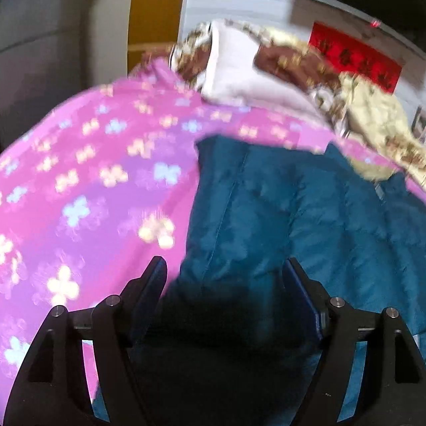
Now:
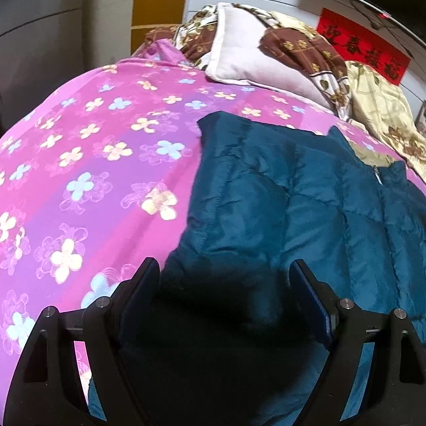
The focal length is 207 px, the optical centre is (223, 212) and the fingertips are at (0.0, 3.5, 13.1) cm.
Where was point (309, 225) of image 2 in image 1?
[314, 248]
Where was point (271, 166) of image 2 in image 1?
[272, 189]
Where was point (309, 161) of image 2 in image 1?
[310, 181]
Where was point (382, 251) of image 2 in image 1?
[388, 269]
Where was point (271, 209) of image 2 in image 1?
[274, 234]
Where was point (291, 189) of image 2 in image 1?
[294, 212]
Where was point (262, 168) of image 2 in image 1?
[263, 192]
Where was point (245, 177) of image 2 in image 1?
[246, 202]
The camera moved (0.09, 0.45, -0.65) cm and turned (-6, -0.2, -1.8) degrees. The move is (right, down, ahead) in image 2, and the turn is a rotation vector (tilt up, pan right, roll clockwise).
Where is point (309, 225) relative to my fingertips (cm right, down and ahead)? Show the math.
Same point in image 1: (314, 248)
Lens distortion: small
Corrected for the turn = (314, 248) rotated by (6, 0.2, 1.8) degrees = (313, 229)
Disparity in x = 313 - 309 = 4 px, too small to triangulate
Depth: about 15.4 cm
Right of the camera: about 6.8 cm
Down from the camera: about 1.0 cm
From the fingertips = (right, down, depth) - fingertips = (6.8, 1.0, 15.4) - (0.0, 3.5, 13.1) = (6.8, -2.5, 2.3) cm
Between the fingers? no
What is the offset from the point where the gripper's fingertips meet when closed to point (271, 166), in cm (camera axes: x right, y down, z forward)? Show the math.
Same point in image 1: (272, 189)
Lens distortion: small
Corrected for the turn = (272, 189) rotated by (6, 0.2, 1.8) degrees = (275, 168)
Disparity in x = 275 - 271 = 4 px, too small to triangulate
Depth: about 17.6 cm
Right of the camera: about 4.2 cm
Down from the camera: about -4.1 cm
From the fingertips = (right, down, depth) - fingertips = (4.2, -4.1, 17.6) - (0.0, 3.5, 13.1) = (4.2, -7.6, 4.5) cm
Between the fingers? no
